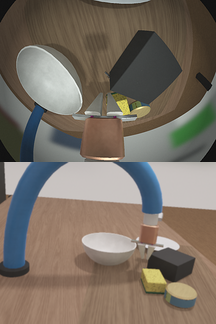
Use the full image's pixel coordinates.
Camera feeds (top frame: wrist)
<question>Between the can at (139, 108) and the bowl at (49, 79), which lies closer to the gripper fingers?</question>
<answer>The can.</answer>
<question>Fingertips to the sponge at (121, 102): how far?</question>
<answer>Approx. 6.2 cm.</answer>
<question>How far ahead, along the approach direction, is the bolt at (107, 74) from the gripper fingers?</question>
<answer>Approx. 4.3 cm.</answer>
